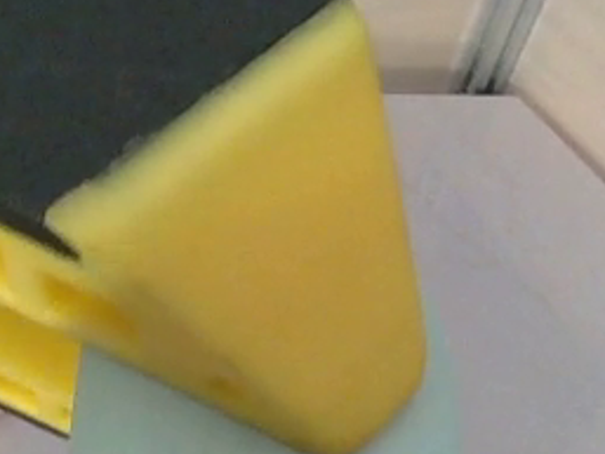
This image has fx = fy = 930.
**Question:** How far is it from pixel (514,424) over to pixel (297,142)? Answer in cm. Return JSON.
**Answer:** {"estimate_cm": 44.1}

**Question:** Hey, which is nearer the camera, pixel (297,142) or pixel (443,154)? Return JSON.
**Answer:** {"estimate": "pixel (297,142)"}

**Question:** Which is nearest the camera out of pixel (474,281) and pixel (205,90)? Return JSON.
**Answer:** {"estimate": "pixel (205,90)"}

